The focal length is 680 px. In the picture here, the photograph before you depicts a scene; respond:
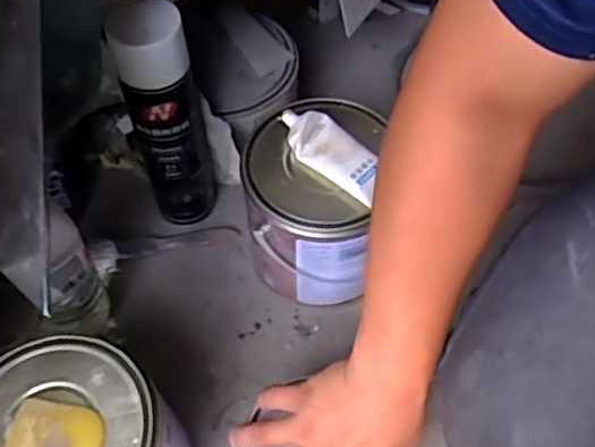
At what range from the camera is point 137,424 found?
0.504 meters

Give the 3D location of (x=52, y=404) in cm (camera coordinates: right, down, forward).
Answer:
(-18.2, 13.4, 51.7)

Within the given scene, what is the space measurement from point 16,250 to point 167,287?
13.83 inches

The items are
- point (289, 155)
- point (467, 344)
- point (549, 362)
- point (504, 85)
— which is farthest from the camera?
point (289, 155)

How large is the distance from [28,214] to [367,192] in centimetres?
29.9

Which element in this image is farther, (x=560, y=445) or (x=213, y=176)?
(x=213, y=176)

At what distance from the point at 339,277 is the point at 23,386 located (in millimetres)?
295

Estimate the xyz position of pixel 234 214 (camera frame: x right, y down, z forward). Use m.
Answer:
(-0.072, -0.010, 0.784)

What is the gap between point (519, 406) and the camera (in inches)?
14.74

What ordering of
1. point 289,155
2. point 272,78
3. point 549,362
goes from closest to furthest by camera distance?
point 549,362
point 289,155
point 272,78

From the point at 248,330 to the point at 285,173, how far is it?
0.187 meters

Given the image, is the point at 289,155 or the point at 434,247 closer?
the point at 434,247

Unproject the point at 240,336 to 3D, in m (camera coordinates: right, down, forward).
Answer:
(-0.059, 0.118, 0.719)

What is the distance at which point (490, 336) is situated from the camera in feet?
1.324

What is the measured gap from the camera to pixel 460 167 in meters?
0.382

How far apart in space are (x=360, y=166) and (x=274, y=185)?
0.081m

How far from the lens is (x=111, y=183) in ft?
2.643

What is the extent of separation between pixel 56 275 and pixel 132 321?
149 mm

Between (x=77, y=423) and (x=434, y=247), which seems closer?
(x=434, y=247)

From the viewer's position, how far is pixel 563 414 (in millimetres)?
366

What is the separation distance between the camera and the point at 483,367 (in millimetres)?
397

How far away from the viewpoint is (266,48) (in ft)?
2.471

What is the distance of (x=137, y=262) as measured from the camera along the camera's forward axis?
2.483 ft
